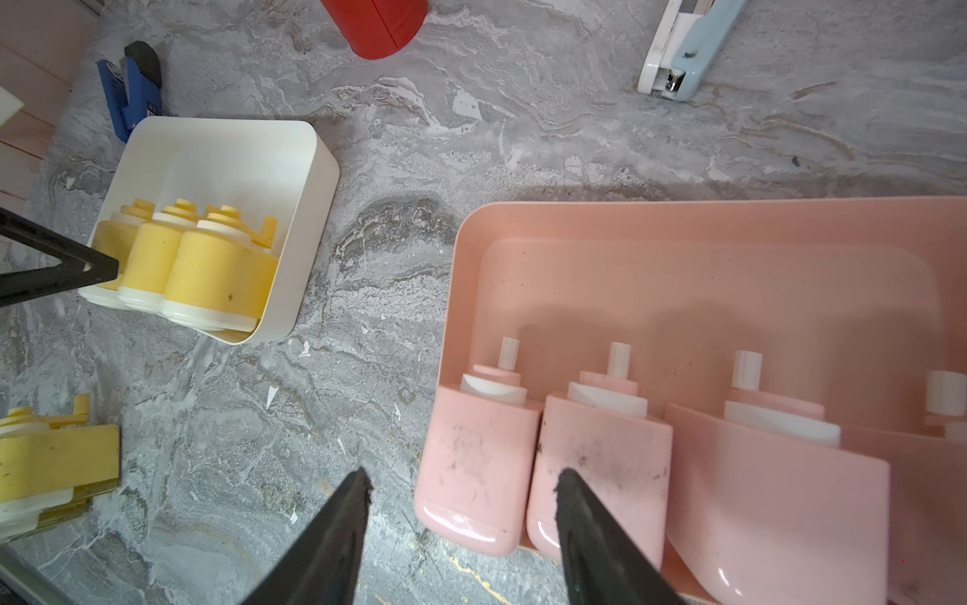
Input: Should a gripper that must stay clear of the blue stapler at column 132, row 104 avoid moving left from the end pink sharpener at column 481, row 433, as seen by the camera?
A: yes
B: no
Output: A
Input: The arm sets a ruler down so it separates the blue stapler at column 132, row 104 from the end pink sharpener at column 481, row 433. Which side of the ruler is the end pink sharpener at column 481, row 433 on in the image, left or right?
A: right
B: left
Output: A
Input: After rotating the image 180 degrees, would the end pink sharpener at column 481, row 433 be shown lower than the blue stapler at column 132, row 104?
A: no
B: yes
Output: A
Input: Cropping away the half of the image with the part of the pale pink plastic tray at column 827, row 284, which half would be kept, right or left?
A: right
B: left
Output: B
